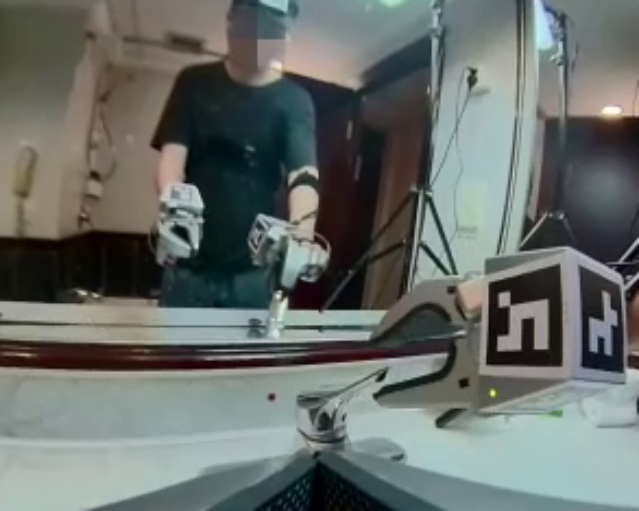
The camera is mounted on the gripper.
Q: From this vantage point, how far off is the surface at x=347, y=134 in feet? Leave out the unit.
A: 7
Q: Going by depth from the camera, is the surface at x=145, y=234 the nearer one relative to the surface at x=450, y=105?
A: No
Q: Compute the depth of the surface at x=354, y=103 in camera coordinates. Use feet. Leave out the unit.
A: 7
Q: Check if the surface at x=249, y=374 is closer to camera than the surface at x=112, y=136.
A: Yes
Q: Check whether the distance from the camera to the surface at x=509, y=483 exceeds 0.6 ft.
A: Yes
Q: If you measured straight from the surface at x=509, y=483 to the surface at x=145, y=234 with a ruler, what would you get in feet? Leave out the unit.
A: 7
